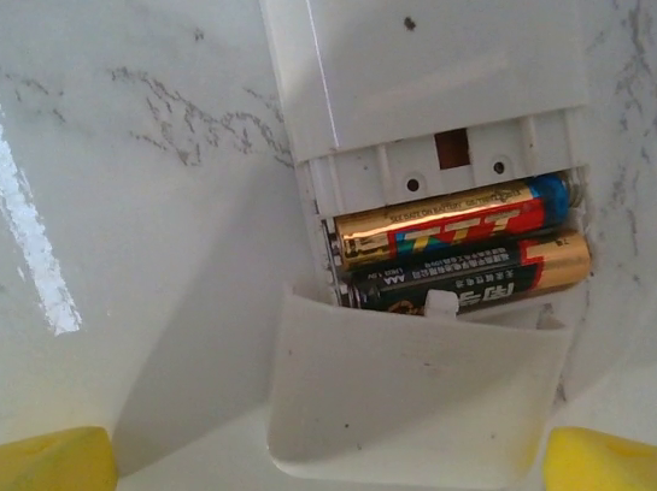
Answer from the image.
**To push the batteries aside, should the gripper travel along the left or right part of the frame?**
Right

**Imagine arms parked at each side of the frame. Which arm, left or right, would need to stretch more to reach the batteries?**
Left

